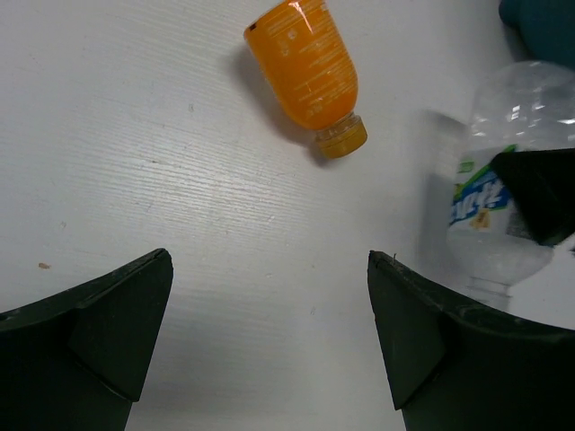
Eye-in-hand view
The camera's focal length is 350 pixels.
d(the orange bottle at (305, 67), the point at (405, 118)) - 0.14m
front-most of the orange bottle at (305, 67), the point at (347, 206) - The orange bottle at (305, 67)
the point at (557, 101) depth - 0.26m
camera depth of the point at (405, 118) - 0.34m
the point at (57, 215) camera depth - 0.24m
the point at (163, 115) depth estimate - 0.27m
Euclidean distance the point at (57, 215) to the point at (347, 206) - 0.22m
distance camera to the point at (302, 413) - 0.28m
